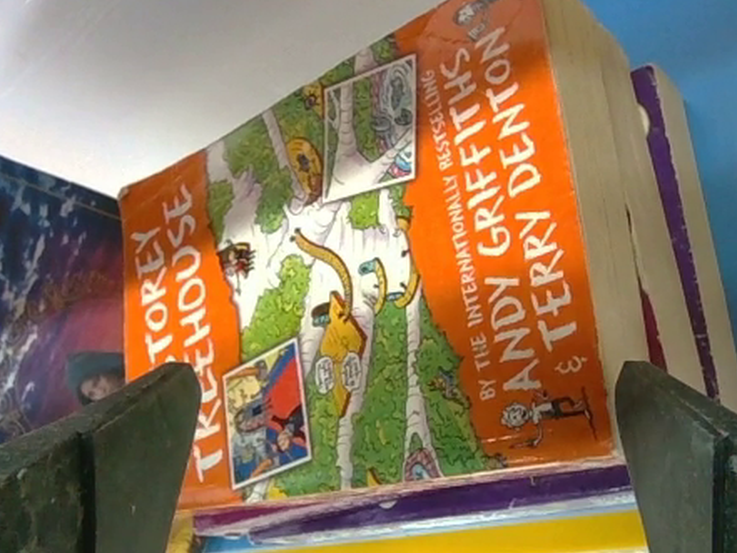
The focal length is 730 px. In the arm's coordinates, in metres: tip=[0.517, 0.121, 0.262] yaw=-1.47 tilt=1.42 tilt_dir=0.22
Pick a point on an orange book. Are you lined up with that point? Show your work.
Orange book: at (378, 253)
Spot straight below the gripper: (487, 412)
Gap right in the picture: about -0.029 m
Gap up in the picture: about 0.051 m
Picture right, in the arm's axes = (cos(yaw), sin(yaw)) = (cos(-1.47), sin(-1.47)) = (0.101, -0.995)
Picture up, in the arm's axes = (-sin(yaw), cos(yaw)) = (0.995, 0.101)
Move = gap right * picture right + gap up * picture up = -0.029 * (0.101, -0.995) + 0.051 * (0.995, 0.101) = (0.048, 0.034) m
Target = tip + move = (0.517, 0.121) + (0.048, 0.034) = (0.565, 0.155) m
Distance to move = sqrt(0.048^2 + 0.034^2) = 0.059 m
Lined up (within 0.02 m)? 0.059 >= 0.02, so no
